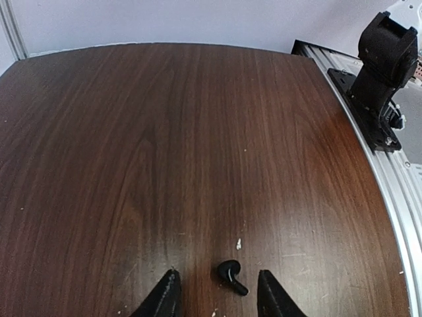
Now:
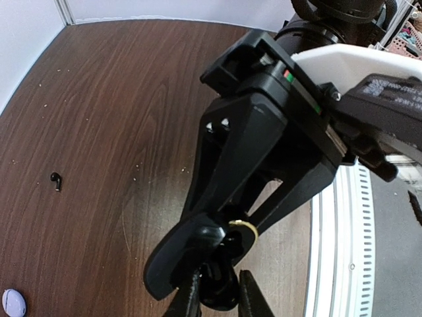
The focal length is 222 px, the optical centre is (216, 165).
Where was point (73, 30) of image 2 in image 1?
[23, 64]
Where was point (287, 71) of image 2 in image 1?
moved
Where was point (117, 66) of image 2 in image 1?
[70, 111]
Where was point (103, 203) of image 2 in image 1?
out of view
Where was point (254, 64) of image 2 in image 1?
moved
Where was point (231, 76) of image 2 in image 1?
moved
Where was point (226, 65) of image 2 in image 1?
moved
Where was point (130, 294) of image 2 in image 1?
out of view
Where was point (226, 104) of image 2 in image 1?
moved
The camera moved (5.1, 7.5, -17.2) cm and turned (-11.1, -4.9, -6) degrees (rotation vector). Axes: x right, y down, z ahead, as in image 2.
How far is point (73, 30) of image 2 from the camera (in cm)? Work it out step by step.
Same point in image 1: (23, 64)
Lens distortion: too large to triangulate
Estimated depth: about 49.0 cm
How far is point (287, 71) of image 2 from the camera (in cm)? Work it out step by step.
Same point in image 1: it moved, so can't triangulate
Estimated depth: about 9.4 cm
